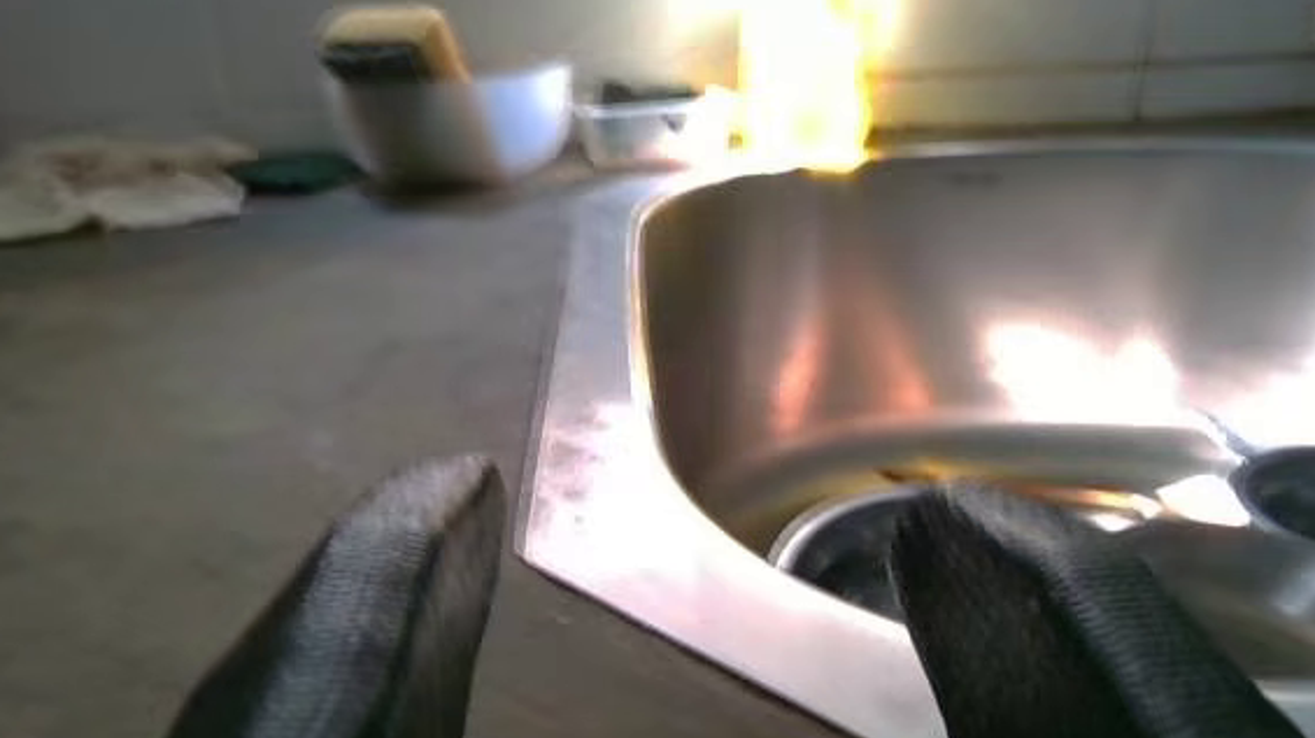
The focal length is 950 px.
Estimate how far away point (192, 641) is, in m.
0.163
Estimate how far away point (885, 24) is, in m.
0.590
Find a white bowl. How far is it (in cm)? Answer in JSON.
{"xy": [455, 115], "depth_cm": 48.8}
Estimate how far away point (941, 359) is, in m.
0.602
